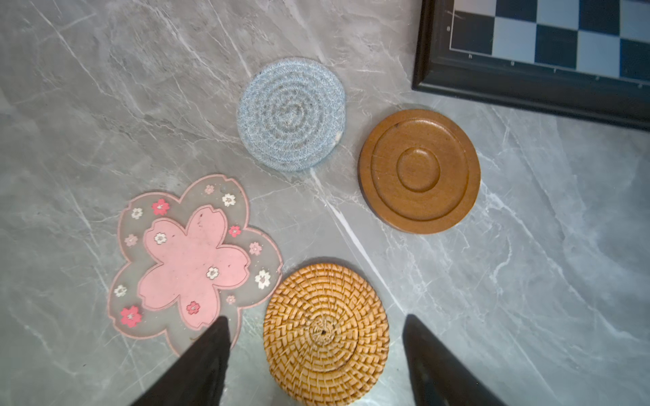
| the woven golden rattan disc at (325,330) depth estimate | 0.196 meters |
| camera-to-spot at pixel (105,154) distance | 0.219 meters |
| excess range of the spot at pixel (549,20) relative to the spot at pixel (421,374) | 0.117 meters |
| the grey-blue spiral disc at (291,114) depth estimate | 0.222 meters |
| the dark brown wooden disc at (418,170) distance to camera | 0.214 meters |
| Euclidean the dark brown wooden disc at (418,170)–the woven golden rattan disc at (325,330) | 0.159 meters |
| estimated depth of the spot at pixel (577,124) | 0.225 meters |
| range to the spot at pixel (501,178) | 0.218 meters |
